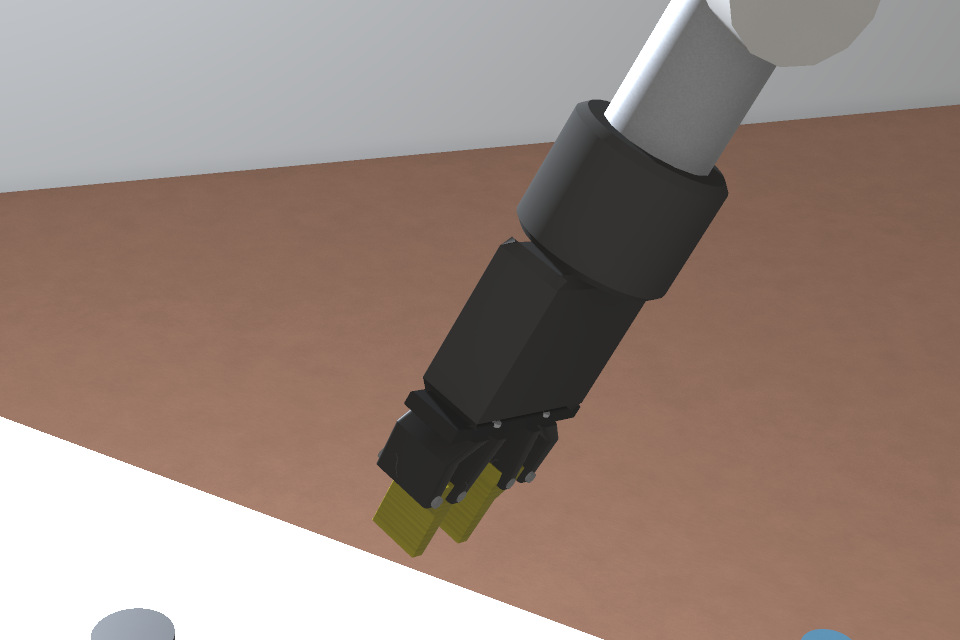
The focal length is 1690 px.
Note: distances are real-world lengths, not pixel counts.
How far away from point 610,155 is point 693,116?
0.03 meters

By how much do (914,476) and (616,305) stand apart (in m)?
2.43

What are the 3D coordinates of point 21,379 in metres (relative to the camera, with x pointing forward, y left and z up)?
(3.063, 0.832, -0.108)

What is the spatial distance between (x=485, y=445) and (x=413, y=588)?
1.874 ft

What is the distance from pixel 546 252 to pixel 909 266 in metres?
3.19

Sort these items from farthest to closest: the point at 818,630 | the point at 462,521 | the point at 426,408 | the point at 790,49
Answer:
the point at 818,630 → the point at 462,521 → the point at 426,408 → the point at 790,49

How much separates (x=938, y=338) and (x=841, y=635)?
8.314 ft

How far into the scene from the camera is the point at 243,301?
11.019 ft

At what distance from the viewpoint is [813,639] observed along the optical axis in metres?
0.91

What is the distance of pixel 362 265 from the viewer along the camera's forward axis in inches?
138.51

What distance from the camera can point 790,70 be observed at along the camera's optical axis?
4267 mm

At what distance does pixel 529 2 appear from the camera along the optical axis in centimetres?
395.0

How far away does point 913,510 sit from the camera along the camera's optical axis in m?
2.81

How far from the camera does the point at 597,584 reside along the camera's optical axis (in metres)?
2.60

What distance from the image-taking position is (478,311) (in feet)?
1.84

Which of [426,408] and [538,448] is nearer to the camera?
[426,408]

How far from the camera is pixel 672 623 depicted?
2.52m

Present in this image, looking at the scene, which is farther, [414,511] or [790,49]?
[414,511]

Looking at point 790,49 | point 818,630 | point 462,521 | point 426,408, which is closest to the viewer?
point 790,49

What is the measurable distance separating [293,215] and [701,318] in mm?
949

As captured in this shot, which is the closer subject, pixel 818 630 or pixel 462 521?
pixel 462 521

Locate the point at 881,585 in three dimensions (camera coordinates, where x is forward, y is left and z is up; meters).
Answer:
(2.625, -0.625, -0.413)

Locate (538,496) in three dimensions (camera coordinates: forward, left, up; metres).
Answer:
(2.802, -0.097, -0.293)
